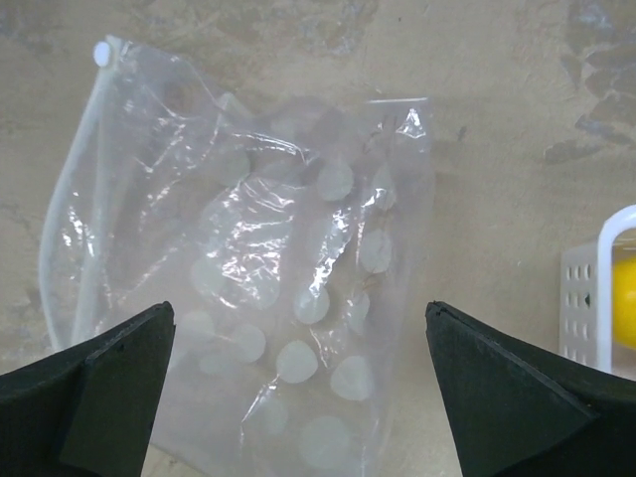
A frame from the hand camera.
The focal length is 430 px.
What is the Euclidean distance between the spot at (x=459, y=103) and the spot at (x=37, y=286) (centimeters)?
36.0 centimeters.
Estimate depth: the spot at (x=224, y=355). [centimeters]
30.9 centimeters.
Give me the range from the camera to the spot at (x=626, y=86). [centimeters]
27.2 centimeters.
depth from camera for the spot at (x=157, y=94)
[centimeters]
29.9 centimeters.
How far is the spot at (x=209, y=363) from where the picture was taken (centimeters)?
31.1 centimeters.
What distance separates the spot at (x=37, y=286) from the camera (centimeters)?
35.1 centimeters.
